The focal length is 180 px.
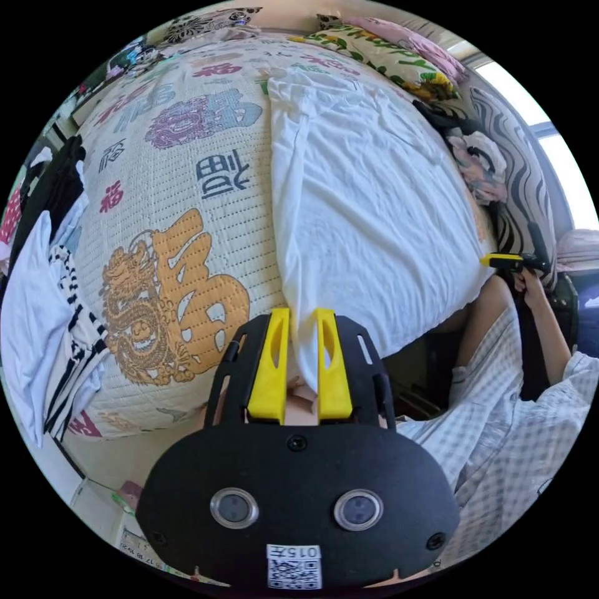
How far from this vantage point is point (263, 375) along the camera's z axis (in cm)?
7.5

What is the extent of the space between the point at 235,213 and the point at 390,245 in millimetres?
206

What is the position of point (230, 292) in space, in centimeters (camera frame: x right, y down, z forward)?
(-7.3, -1.4, 17.0)

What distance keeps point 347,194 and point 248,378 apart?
24.2 cm

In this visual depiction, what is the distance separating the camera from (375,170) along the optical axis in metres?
0.218

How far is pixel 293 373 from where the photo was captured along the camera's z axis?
0.189 meters

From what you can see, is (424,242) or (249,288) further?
(424,242)

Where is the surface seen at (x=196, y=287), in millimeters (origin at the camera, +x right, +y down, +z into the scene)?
(-109, -18, 161)

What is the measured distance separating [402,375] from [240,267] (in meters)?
1.057

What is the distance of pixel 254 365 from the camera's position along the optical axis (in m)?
0.078

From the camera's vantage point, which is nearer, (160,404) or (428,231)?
(160,404)

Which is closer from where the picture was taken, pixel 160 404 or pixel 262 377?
pixel 262 377

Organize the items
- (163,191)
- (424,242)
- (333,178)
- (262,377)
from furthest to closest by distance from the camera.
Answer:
(424,242)
(333,178)
(163,191)
(262,377)

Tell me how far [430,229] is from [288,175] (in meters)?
0.256

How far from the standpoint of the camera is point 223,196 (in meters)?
0.167

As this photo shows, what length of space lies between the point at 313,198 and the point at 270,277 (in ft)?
0.377

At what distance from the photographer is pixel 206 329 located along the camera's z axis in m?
0.163

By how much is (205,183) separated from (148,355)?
209 mm

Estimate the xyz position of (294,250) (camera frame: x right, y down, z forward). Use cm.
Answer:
(-0.8, -5.9, 18.3)

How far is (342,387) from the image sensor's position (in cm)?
6.9

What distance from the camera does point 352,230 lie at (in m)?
0.207

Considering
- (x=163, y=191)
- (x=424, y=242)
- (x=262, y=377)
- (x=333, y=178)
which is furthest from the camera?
(x=424, y=242)

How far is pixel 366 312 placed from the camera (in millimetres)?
213
